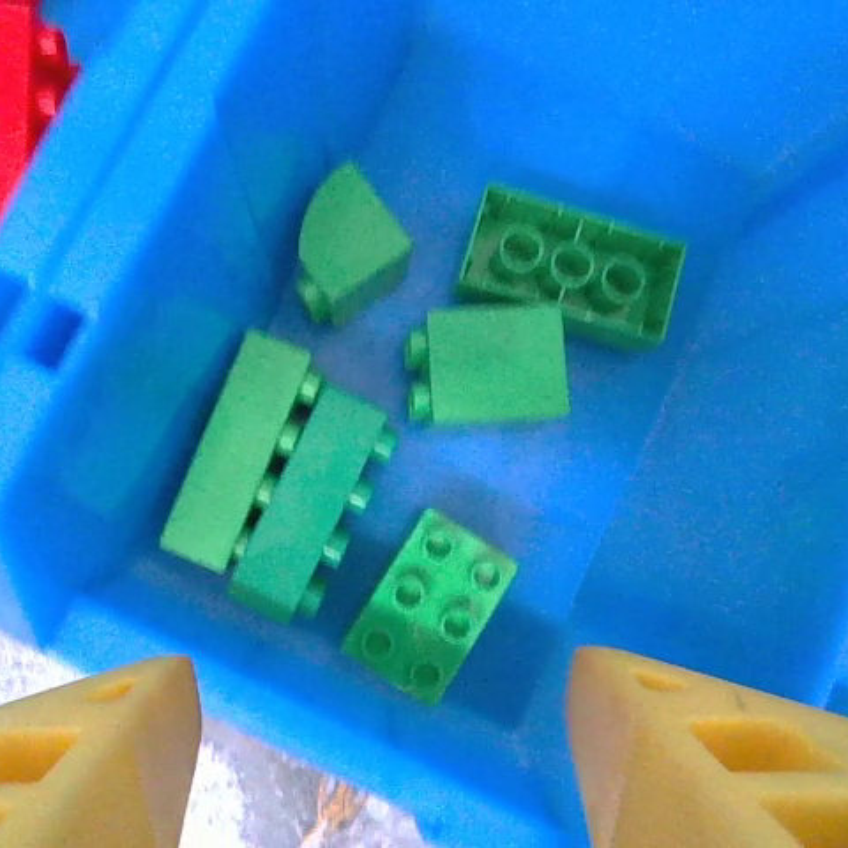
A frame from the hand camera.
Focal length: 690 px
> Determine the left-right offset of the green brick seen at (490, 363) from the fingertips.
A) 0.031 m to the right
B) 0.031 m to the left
A) 0.031 m to the right
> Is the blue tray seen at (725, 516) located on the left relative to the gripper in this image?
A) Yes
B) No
B) No
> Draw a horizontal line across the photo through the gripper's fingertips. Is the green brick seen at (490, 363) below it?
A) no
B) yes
A) no
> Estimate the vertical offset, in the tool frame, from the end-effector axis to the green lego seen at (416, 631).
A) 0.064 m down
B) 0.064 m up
A) 0.064 m down
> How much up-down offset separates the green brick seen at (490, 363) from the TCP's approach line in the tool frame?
0.005 m up
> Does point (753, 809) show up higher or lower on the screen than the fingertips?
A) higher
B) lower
B) lower
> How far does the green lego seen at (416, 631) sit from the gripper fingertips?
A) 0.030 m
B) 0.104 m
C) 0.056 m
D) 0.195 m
B) 0.104 m
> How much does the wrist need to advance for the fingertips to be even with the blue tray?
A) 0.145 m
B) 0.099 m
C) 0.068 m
C) 0.068 m
